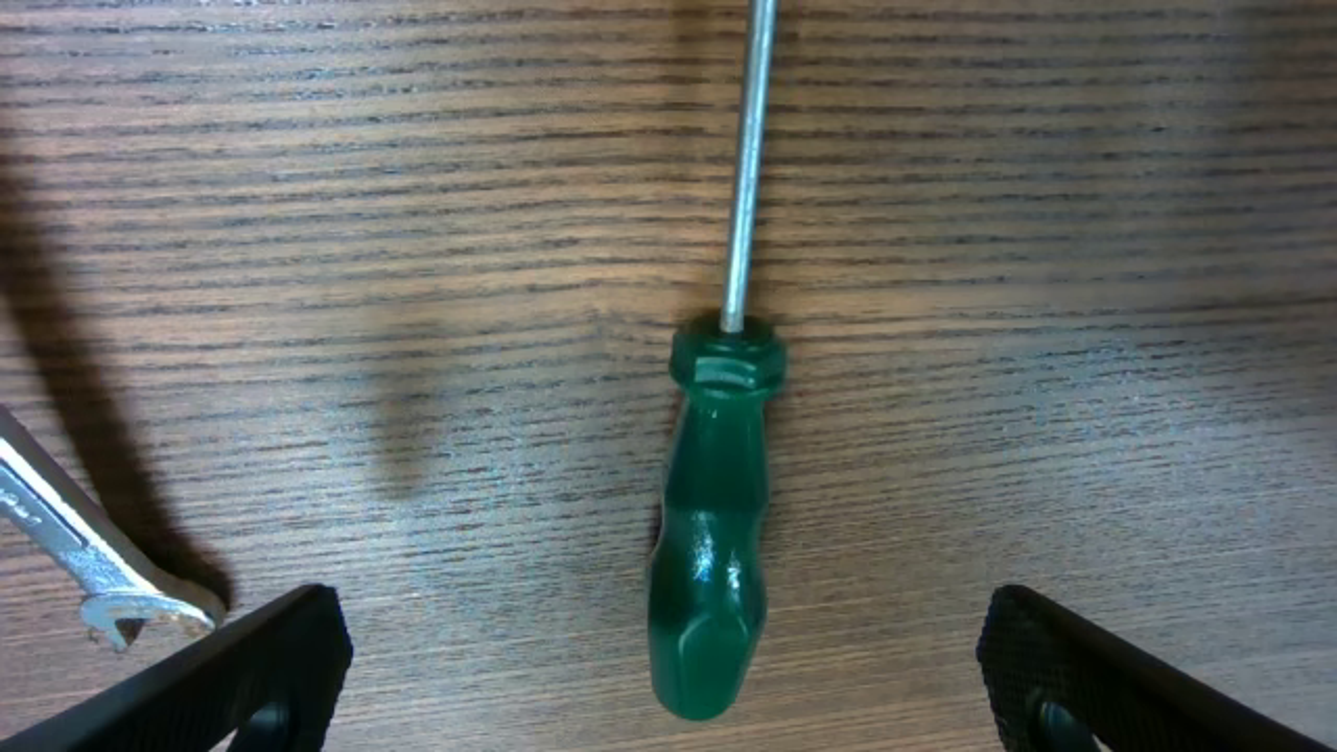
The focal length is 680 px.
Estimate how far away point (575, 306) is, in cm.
9.7
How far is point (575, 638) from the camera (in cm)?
12.9
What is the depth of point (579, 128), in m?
0.085
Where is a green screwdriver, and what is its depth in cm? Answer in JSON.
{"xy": [725, 364], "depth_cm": 8.7}
